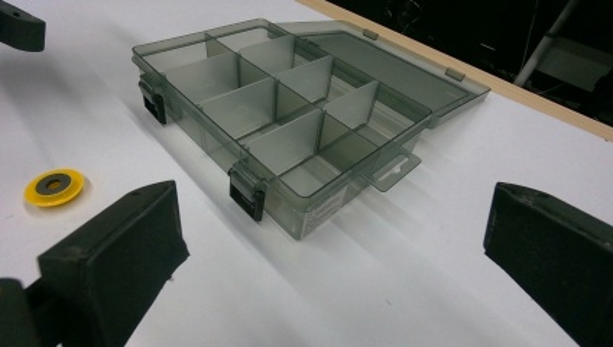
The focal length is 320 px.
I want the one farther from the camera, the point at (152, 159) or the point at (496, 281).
point at (152, 159)
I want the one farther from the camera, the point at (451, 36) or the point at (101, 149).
point at (451, 36)
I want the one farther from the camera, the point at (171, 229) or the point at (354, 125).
point at (354, 125)
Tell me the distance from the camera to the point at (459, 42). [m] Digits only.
1.708
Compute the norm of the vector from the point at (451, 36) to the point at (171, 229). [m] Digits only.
1.994
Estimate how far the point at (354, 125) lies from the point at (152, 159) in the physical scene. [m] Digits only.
0.154
